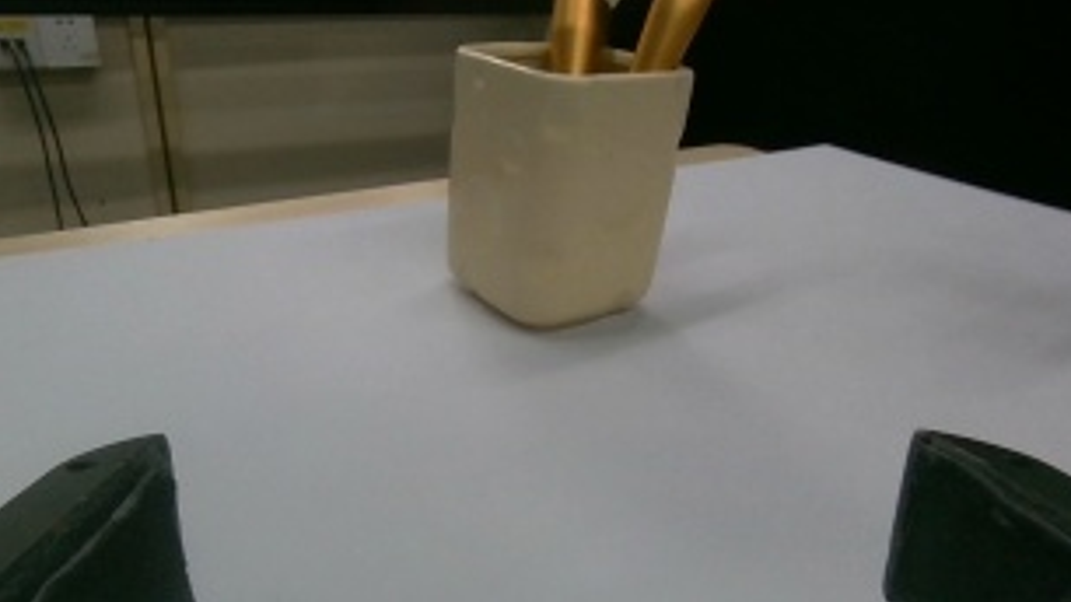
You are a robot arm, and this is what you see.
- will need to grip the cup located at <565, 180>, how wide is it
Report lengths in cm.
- A grasp on the cup located at <565, 180> requires a jaw opening of about 9.4 centimeters.
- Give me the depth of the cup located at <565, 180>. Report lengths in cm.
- Along the camera's viewing axis, the cup located at <565, 180> is 29.8 centimeters out.
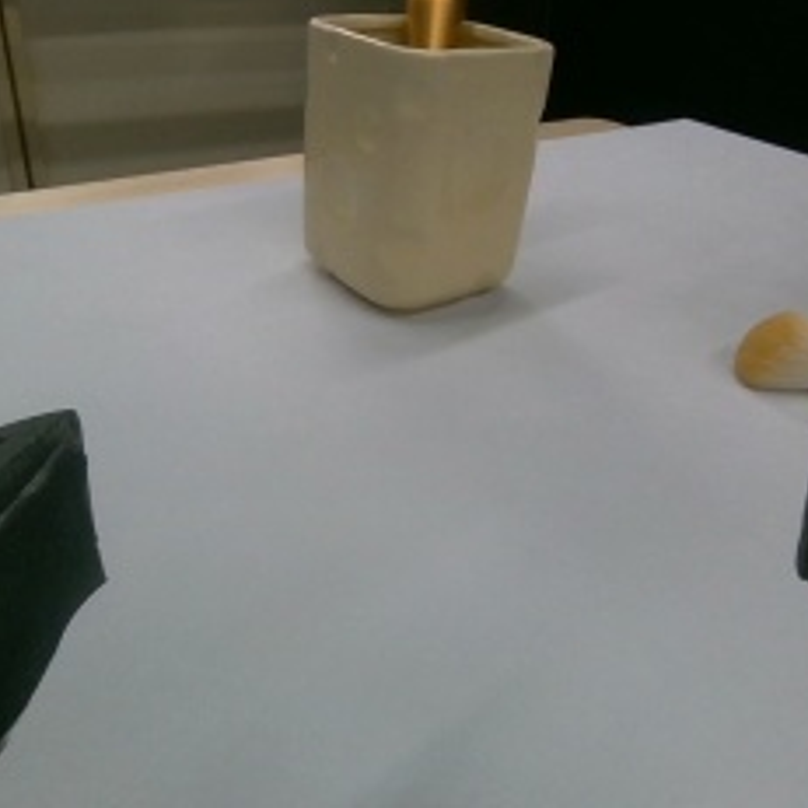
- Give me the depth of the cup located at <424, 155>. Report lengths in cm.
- Along the camera's viewing axis, the cup located at <424, 155> is 28.5 centimeters out.
